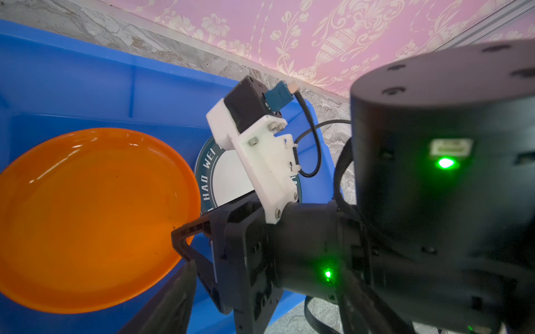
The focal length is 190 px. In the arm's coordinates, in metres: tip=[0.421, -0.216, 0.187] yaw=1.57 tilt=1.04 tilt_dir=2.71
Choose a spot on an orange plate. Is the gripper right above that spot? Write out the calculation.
Orange plate: pixel (99, 193)
Where the gripper would land: (253, 271)
Gap right in the picture: about -0.089 m
Gap up in the picture: about 0.059 m
Picture right, in the arm's axes = (cos(yaw), sin(yaw)) = (cos(1.57), sin(1.57)) = (0.001, 1.000)
Picture up, in the arm's axes = (-sin(yaw), cos(yaw)) = (-1.000, 0.001)
Move = gap right * picture right + gap up * picture up = -0.089 * (0.001, 1.000) + 0.059 * (-1.000, 0.001) = (-0.059, -0.089) m
New position = tip + move = (0.421, -0.216) + (-0.059, -0.089) = (0.362, -0.305) m
Length of the move = sqrt((-0.059)^2 + (-0.089)^2) = 0.107 m
Lined up (within 0.02 m)? 0.107 >= 0.02, so no
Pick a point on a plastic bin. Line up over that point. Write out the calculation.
Plastic bin: pixel (73, 85)
Where the gripper would land: (253, 271)
Gap right in the picture: about -0.128 m
Gap up in the picture: about 0.139 m
Picture right, in the arm's axes = (cos(yaw), sin(yaw)) = (cos(1.57), sin(1.57)) = (0.001, 1.000)
Picture up, in the arm's axes = (-sin(yaw), cos(yaw)) = (-1.000, 0.001)
Move = gap right * picture right + gap up * picture up = -0.128 * (0.001, 1.000) + 0.139 * (-1.000, 0.001) = (-0.139, -0.128) m
New position = tip + move = (0.421, -0.216) + (-0.139, -0.128) = (0.282, -0.344) m
Length of the move = sqrt((-0.139)^2 + (-0.128)^2) = 0.189 m
Lined up to begin with (within 0.02 m)? 0.189 >= 0.02, so no
